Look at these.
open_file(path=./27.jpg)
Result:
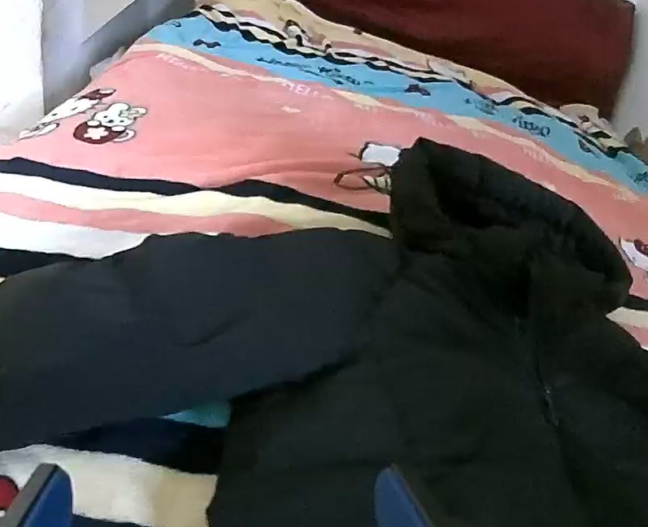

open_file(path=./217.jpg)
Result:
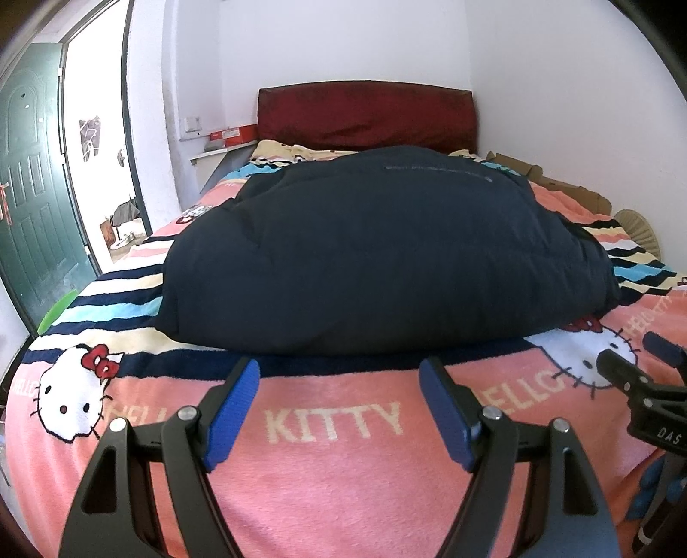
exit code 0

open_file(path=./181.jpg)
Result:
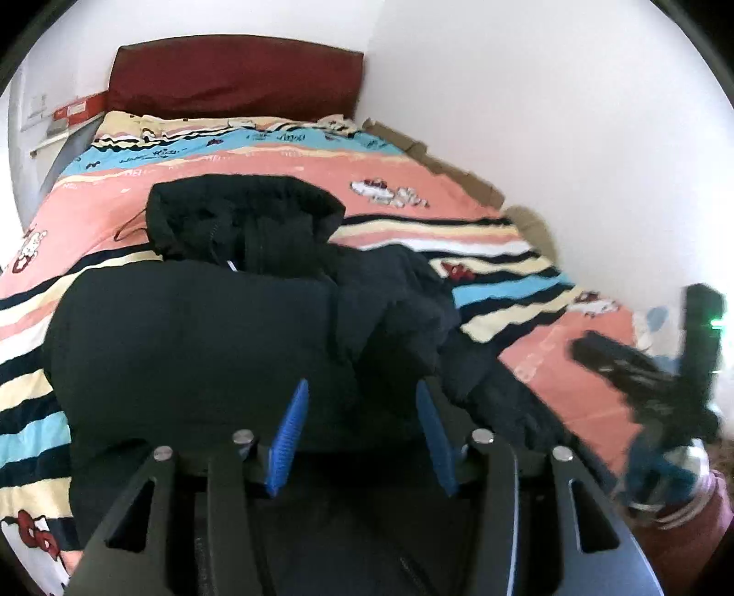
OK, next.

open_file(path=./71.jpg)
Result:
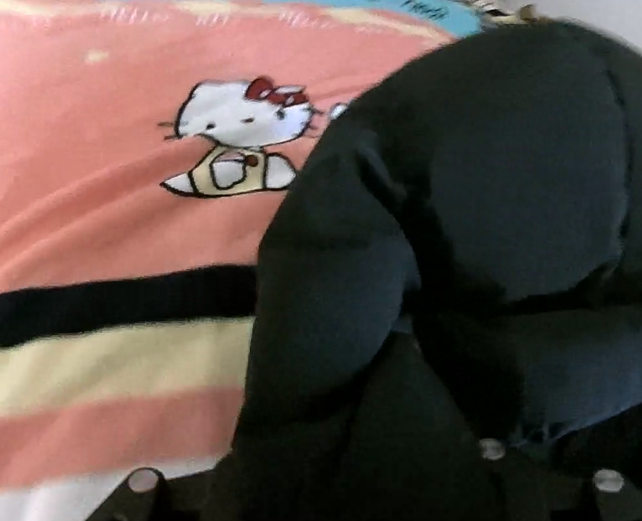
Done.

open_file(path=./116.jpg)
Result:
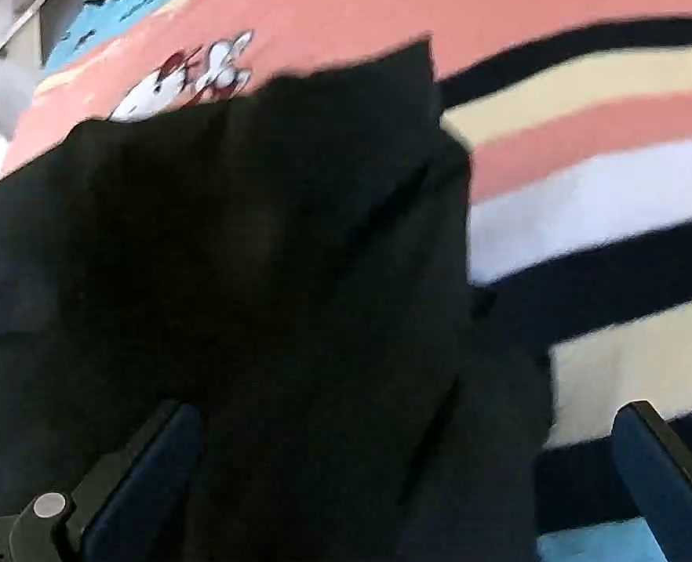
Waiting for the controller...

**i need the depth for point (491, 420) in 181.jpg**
250mm

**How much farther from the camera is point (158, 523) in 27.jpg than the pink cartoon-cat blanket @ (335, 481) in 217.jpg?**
112mm

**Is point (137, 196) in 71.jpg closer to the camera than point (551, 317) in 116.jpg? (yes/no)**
no

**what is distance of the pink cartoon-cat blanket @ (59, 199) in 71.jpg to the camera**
249mm

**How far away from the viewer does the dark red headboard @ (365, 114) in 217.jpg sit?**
1380mm

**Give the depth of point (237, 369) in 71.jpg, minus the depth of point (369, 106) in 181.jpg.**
-1116mm

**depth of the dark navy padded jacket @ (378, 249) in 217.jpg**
170mm

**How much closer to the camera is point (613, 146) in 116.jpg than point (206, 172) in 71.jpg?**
95mm

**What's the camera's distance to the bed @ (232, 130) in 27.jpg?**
704mm

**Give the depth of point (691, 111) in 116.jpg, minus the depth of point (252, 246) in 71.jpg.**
-91mm

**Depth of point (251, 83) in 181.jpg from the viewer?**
1024mm

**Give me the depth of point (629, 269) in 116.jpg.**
188mm

